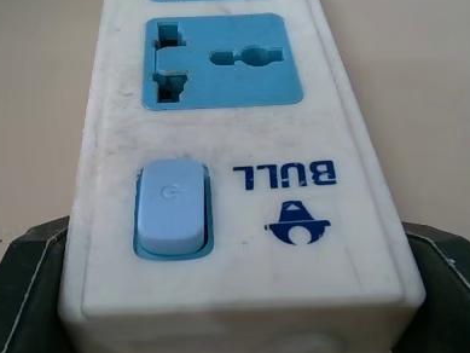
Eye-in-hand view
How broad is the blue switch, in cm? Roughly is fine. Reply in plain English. The blue switch is roughly 1 cm across.
